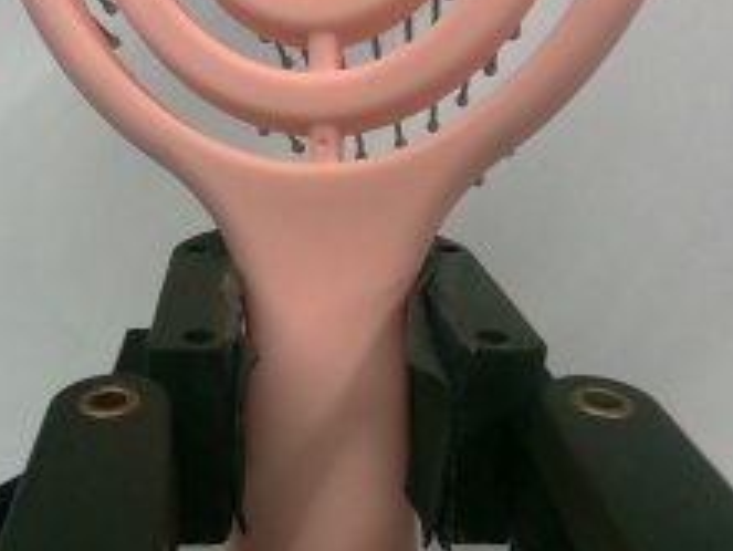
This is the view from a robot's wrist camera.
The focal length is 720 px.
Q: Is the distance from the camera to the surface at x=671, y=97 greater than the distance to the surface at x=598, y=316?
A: yes
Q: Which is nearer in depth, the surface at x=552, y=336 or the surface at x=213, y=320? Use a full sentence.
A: Comparing the surface at x=552, y=336 and the surface at x=213, y=320, the smaller distance from the camera belongs to the surface at x=213, y=320.
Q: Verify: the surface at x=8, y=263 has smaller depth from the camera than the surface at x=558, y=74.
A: no
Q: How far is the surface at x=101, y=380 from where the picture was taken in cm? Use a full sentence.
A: Judging by eye, the surface at x=101, y=380 is 7.7 cm from the camera.
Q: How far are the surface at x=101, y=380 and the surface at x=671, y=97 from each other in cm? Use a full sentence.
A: The straight-line distance between the surface at x=101, y=380 and the surface at x=671, y=97 is 16.3 cm.
